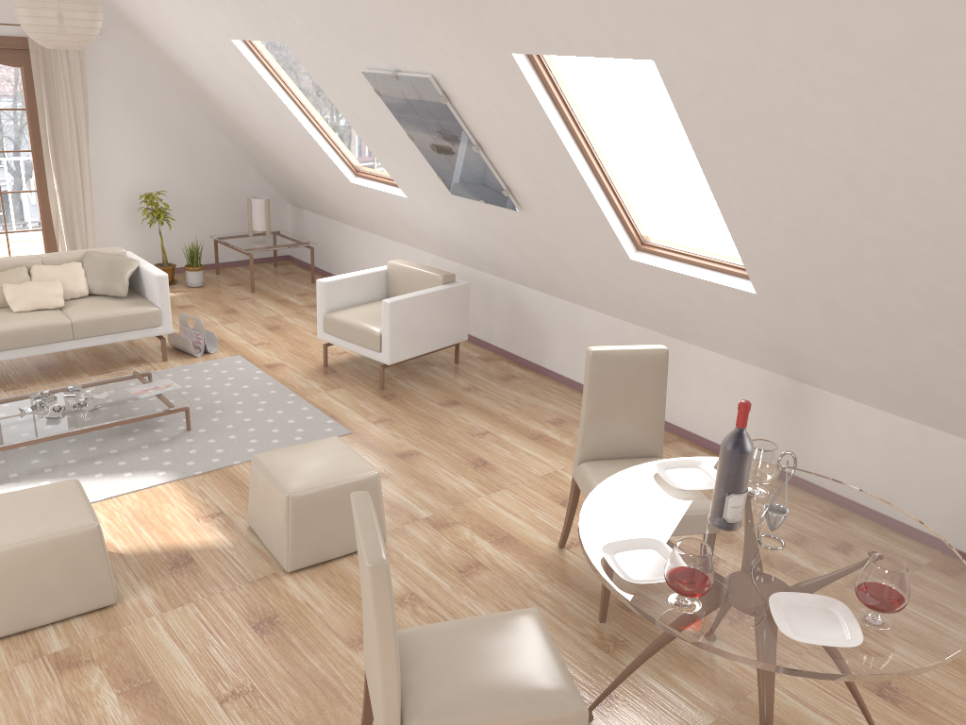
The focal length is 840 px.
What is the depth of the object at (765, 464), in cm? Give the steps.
Opposite edges: (767, 439), (761, 497)
Real size ≈ 20.3 cm
Apparent size = √((767 − 761)² + (497 − 439)²) = 58 px
Depth = focal length × real size ÷ apparent size = 840 × 20.3 ÷ 58 = 294.0 cm
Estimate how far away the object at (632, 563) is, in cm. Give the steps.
Opposite edges: (602, 551), (671, 551)
Real size ≈ 20.6 cm
Apparent size = 671 − 602 = 69 px
Depth = focal length × real size ÷ apparent size = 840 × 20.6 ÷ 69 = 250.8 cm
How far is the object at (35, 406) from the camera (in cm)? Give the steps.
Opposite edges: (18, 409), (49, 406)
Real size ≈ 17.3 cm
Apparent size = √((49 − 18)² + (409 − 406)²) = 31 px
Depth = focal length × real size ÷ apparent size = 840 × 17.3 ÷ 31 = 468.8 cm
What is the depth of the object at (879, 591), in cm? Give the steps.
Opposite edges: (882, 553), (882, 629)
Real size ≈ 20.6 cm
Apparent size = 629 − 553 = 76 px
Depth = focal length × real size ÷ apparent size = 840 × 20.6 ÷ 76 = 227.7 cm
